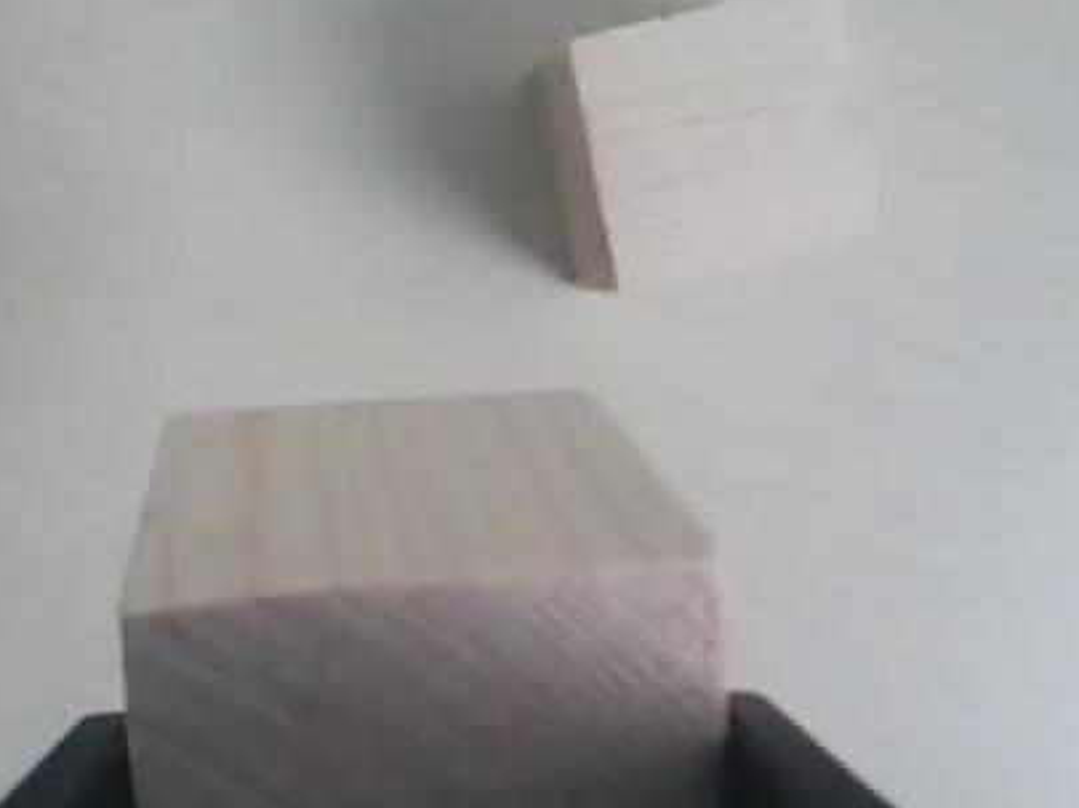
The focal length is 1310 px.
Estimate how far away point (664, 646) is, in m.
0.105
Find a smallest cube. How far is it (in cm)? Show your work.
Location: (707, 140)
Opposite edges: (678, 15), (730, 273)
Apparent span = sqrt((730 - 678)^2 + (273 - 15)^2) = 263 px
Physical span ≈ 3.7 cm
Distance = focal length * physical span / apparent span = 1310 * 3.7 / 263 = 18.4 cm
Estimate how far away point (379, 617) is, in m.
0.102
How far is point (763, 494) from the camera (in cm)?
24.3
